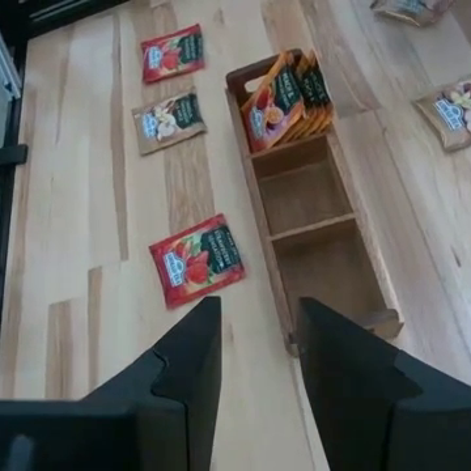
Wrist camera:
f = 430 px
**From the tips of the fingers, how far forward along the approach axis is the red sachet located at x=195, y=255?
a: 53.1 centimetres
b: 25.5 centimetres**
b

**Before grasping the red sachet located at x=195, y=255, should you move the gripper right?
a: No
b: Yes**
a

**Give me the fingertip distance to the wooden tray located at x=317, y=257.
a: 11.5 centimetres
b: 109.7 centimetres
c: 51.8 centimetres
d: 24.5 centimetres**
d

